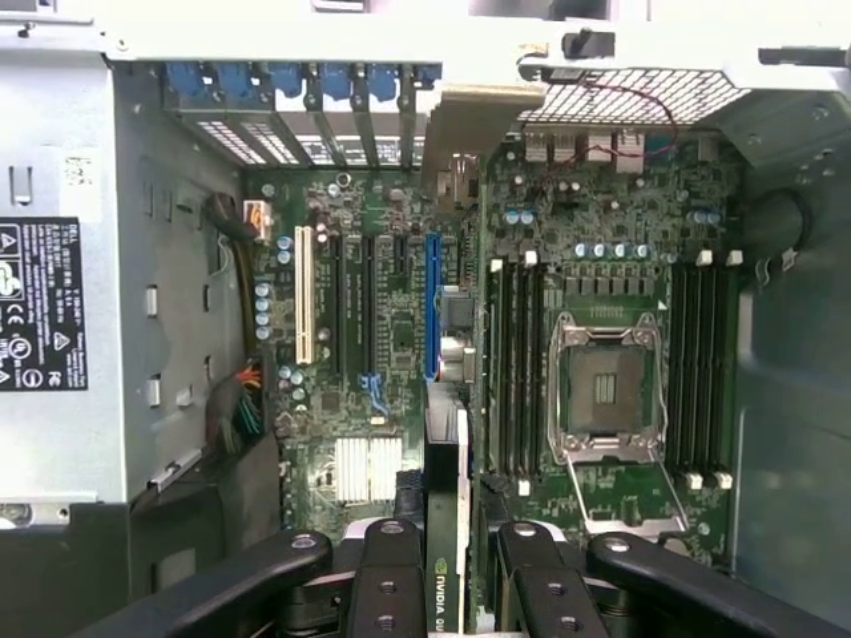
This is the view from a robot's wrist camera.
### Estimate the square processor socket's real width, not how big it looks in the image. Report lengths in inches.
Just about 2.2 inches.

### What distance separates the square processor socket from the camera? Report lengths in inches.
Roughly 13.8 inches from the viewpoint.

